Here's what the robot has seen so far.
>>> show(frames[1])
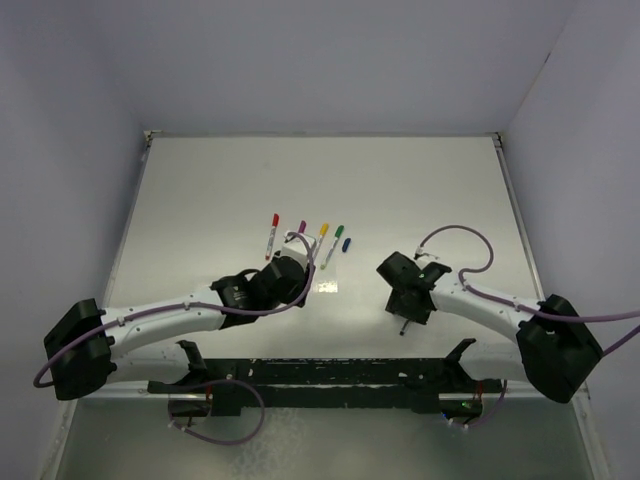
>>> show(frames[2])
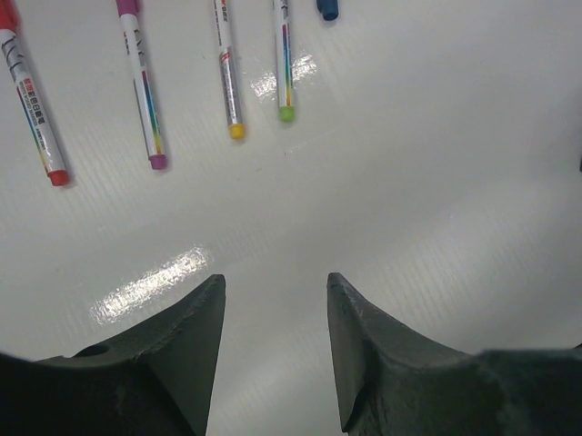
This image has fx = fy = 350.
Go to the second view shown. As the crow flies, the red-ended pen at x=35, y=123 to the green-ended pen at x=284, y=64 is six inches.
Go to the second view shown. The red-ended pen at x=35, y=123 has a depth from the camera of eight inches.
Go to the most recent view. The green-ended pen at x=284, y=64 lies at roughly nine inches from the camera.
